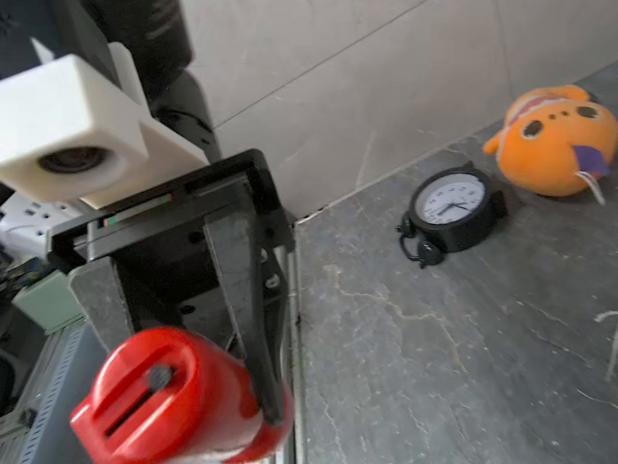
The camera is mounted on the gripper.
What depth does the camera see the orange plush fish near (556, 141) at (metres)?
I'd say 0.424 metres.
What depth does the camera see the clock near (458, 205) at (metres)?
I'd say 0.508 metres.
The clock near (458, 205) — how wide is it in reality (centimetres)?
13.5 centimetres, roughly.
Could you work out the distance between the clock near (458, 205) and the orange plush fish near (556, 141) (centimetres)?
Approximately 12.4 centimetres.
